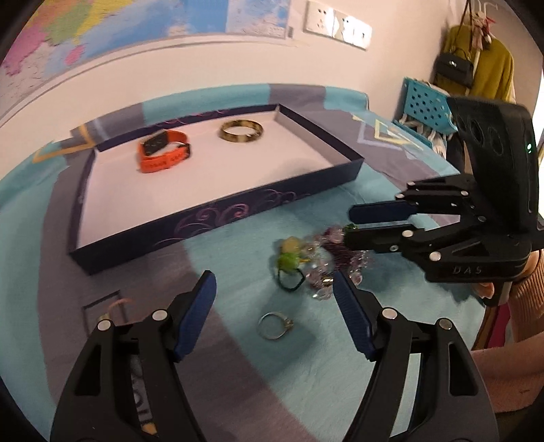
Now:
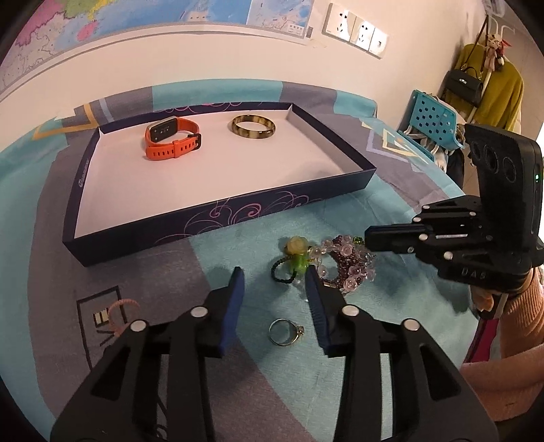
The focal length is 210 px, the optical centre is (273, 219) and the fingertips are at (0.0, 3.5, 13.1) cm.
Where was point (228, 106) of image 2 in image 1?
[216, 114]
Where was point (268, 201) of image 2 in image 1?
[254, 200]
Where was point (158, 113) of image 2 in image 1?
[150, 128]
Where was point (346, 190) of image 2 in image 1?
[335, 183]
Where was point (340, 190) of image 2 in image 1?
[328, 184]
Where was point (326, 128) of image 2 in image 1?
[313, 124]
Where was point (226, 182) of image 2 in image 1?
[214, 186]
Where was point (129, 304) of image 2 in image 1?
[129, 306]
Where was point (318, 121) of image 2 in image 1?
[304, 119]
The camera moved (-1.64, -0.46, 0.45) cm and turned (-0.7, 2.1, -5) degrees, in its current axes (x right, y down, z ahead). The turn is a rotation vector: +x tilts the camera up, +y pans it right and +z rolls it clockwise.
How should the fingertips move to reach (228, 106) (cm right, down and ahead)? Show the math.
Same point in image 1: (216, 114)
Lens distortion: too large to triangulate
Depth ≈ 25.8 cm
Right of the camera ≈ -6.3 cm
Down from the camera ≈ -15.7 cm
Offset = (right, down, depth) - fingertips = (-6.3, -15.7, 25.8) - (0.0, 3.5, 13.1) = (-6.3, -19.2, 12.7) cm
Between the fingers? no
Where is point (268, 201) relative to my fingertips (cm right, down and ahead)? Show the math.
Same point in image 1: (254, 200)
Lens distortion: small
Without the rotation = (254, 200) rotated by (0.7, -2.1, 5) degrees = (248, 195)
Shift in x = 248 - 268 = -20 px
Pixels from centre = 248 - 273 = -25 px
Depth = (focal length * move right - pixels from centre * move ahead) / shift = (210 * (-1.64) - (-25) * 0.45) / (-20) = (-344.4 - (-11.25)) / (-20) = -333.15 / (-20) = 16.7 cm
Right of the camera = (x - centre x) * depth / focal length = (268 - 273) * 16.7 / 210 = -0.4 cm
Down from the camera = (y - centre y) * depth / focal length = (201 - 219) * 16.7 / 210 = -1.4 cm
Offset = (right, down, depth) - fingertips = (-0.4, -1.4, 16.7) - (0.0, 3.5, 13.1) = (-0.4, -4.9, 3.6) cm
Between the fingers? no
